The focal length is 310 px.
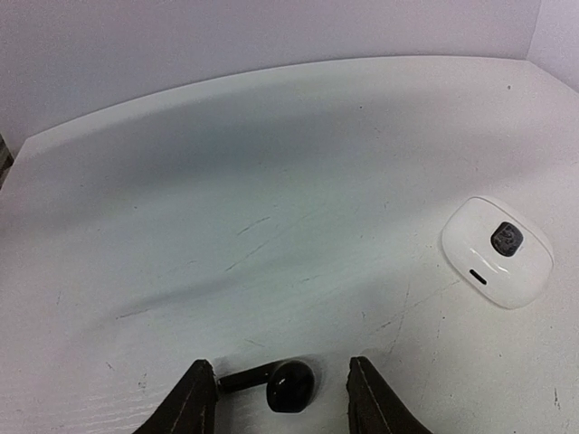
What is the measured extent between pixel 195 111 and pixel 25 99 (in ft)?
0.57

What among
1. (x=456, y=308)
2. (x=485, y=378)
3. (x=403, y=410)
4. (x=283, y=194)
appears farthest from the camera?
(x=283, y=194)

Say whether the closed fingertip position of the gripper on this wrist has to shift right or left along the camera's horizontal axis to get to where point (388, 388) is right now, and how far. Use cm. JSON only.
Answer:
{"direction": "right", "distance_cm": 2.9}

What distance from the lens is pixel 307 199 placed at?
15.5 centimetres

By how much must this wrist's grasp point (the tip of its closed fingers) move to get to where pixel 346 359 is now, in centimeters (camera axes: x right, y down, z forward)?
(2.3, -0.1, 0.8)

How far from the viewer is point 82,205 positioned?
16.0cm

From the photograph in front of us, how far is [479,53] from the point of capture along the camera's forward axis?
0.34 meters

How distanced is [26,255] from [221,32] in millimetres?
232

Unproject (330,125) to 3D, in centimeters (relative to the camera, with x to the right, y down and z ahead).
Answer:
(3.2, -6.2, 20.2)

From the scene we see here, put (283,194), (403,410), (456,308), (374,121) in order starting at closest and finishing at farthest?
1. (403,410)
2. (456,308)
3. (283,194)
4. (374,121)

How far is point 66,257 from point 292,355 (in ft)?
0.41

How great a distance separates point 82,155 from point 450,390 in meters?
0.26

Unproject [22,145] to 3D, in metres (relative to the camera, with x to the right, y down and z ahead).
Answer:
(-0.263, -0.073, 0.231)

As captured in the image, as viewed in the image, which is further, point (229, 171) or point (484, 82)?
point (484, 82)

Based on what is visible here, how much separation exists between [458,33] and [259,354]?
424mm

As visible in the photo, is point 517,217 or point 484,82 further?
point 484,82

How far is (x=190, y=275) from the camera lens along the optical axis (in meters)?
0.13

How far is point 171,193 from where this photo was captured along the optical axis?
16.3cm

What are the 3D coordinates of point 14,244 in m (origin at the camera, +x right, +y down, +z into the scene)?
(-0.166, 0.017, 0.141)

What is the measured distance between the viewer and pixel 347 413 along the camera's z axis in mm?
88

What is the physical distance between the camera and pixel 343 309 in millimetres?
115

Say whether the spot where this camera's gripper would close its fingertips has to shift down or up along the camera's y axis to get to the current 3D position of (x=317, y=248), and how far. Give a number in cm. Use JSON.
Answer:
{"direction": "up", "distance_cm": 3.9}

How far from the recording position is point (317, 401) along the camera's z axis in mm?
92

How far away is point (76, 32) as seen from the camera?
0.618 ft

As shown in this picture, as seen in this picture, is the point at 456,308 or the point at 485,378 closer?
the point at 485,378

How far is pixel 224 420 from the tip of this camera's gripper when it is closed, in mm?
25

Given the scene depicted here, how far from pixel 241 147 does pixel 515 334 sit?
178mm
